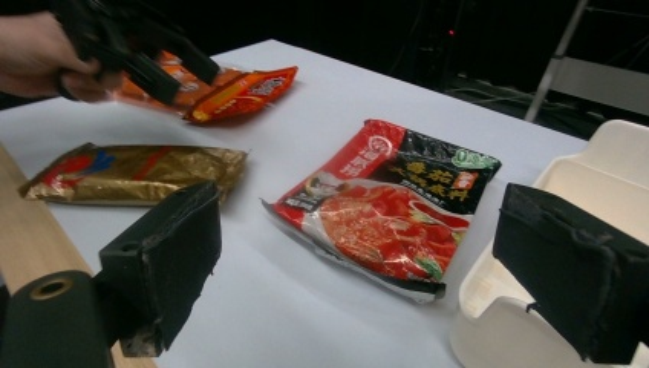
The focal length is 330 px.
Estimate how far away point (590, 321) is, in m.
0.065
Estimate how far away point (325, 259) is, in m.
0.269
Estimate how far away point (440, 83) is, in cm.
173.4
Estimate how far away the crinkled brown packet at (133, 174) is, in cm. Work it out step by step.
Real size ≈ 18.5 cm
Edges: (41, 172), (239, 178)
Apparent size = √((239 - 41)² + (178 - 172)²) = 198 px
Depth = focal length × real size / apparent size = 330 × 18.5 / 198 = 30.8 cm
